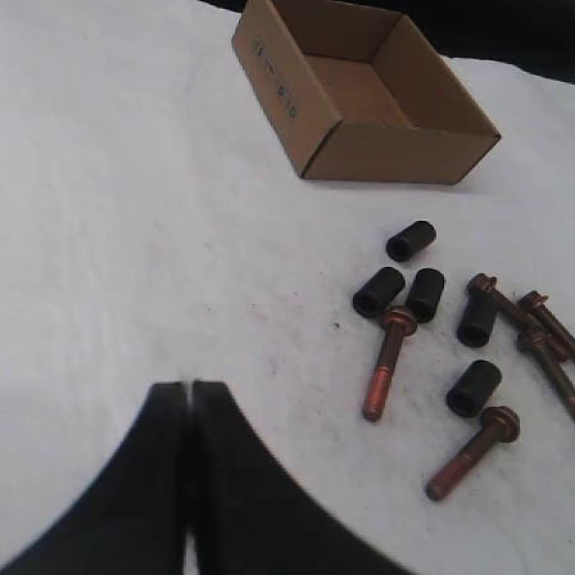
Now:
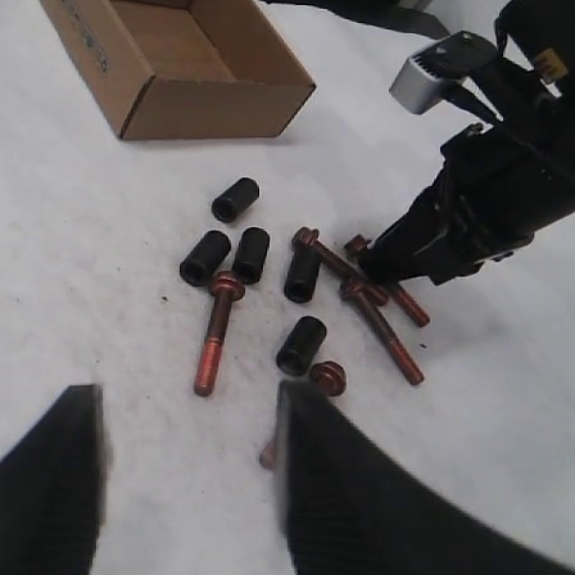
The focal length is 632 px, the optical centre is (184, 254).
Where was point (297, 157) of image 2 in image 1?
[475, 205]
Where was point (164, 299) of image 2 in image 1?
[337, 325]
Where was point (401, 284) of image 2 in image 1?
out of view
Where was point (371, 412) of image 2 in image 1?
[546, 466]
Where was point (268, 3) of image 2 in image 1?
[451, 57]
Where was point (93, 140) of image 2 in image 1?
[277, 177]
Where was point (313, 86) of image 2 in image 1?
[498, 137]
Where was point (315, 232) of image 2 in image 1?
[492, 280]
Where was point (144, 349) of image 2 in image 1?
[316, 368]
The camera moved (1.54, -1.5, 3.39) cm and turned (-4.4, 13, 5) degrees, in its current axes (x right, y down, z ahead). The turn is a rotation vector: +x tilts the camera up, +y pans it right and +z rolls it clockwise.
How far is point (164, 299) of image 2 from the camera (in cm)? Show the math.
Same point in image 1: (337, 325)
Lens distortion: small
With the camera's turn undone = (337, 325) rotated by (4.4, -13, -5) degrees = (194, 268)
Shift in y = 268 - 299 = -31 px
Pixels from centre = 268 - 254 = 14 px
Depth = (focal length · move down - pixels from centre · move ahead) / shift = (632 · (-1.5) - 14 · 3.39) / (-31) = (-948 - 47.46) / (-31) = -995.46 / (-31) = 32.1 cm
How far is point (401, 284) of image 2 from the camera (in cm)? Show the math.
Same point in image 1: out of view, so can't triangulate
Depth by eye ≈ 42.7 cm
